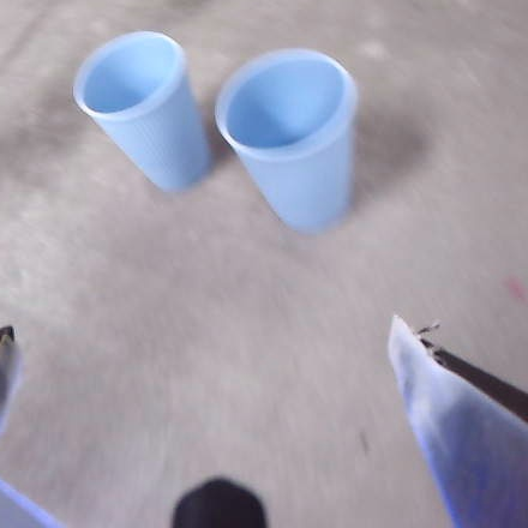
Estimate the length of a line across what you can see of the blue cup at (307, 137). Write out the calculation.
Physical size ≈ 12.1 cm
Endpoints: (255, 59), (350, 200)
Apparent size = √((350 - 255)² + (200 - 59)²) = 170 px
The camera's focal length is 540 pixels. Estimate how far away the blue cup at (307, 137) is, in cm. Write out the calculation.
Distance = focal length × physical size / apparent size = 540 × 12.1 / 170 = 38.4 cm
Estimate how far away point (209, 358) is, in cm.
37.5
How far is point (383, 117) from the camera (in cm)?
43.2
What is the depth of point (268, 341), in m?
0.369
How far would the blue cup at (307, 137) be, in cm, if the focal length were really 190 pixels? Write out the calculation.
Distance = focal length × physical size / apparent size = 190 × 12.1 / 170 = 13.5 cm
